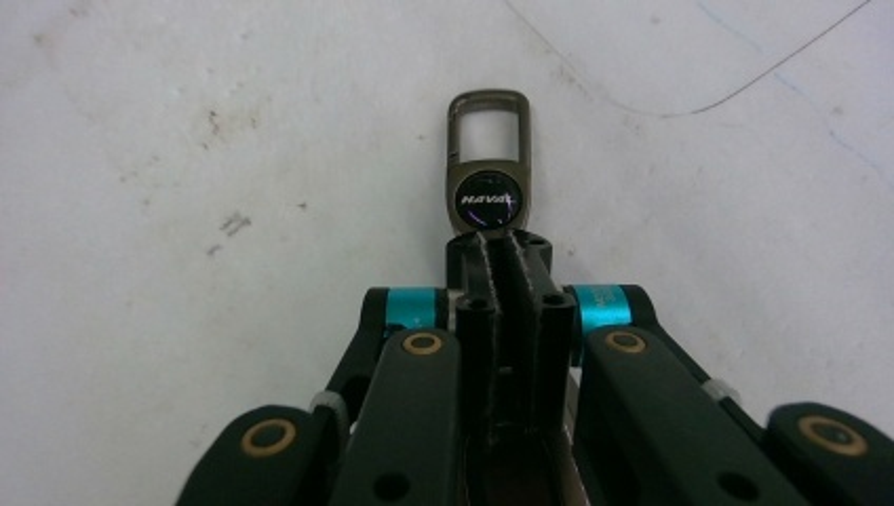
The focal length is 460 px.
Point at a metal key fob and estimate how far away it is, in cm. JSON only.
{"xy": [488, 184], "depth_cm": 9.5}
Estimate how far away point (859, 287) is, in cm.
10.6
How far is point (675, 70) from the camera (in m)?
0.119
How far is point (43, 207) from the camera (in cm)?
14.0
